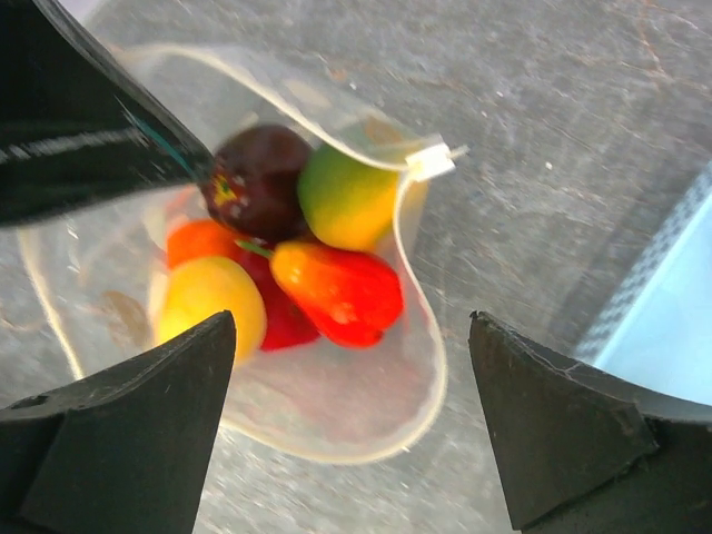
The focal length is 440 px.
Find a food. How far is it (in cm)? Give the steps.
Position in the image: (250, 189)
Edges: (251, 235), (259, 126)
Apparent size = √((259 − 251)² + (235 − 126)²) = 109 px
True size ≈ 6.6 cm
Depth = focal length × true size / apparent size = 440 × 6.6 / 109 = 26.6 cm
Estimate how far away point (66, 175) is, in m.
0.136
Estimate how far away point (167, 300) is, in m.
0.227
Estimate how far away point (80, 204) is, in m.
0.144
